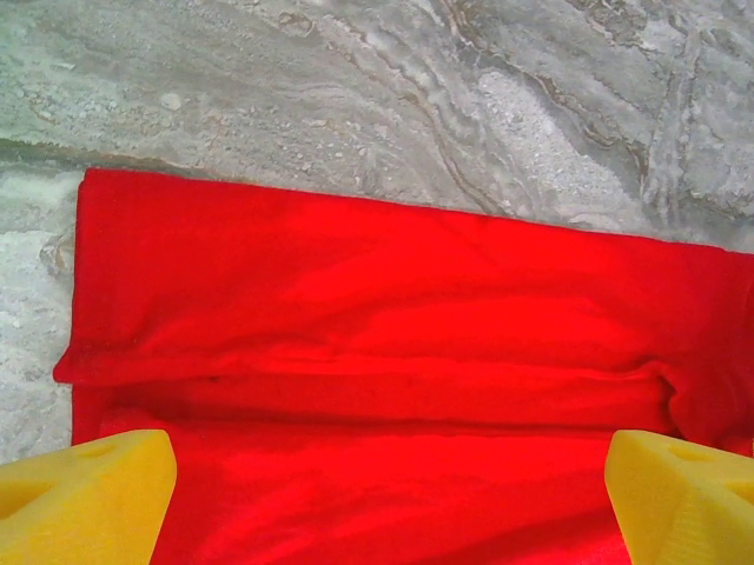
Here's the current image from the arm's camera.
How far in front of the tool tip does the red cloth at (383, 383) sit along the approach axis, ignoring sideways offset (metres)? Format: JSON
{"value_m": 0.158}
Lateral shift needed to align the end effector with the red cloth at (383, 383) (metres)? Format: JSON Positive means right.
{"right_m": -0.003}
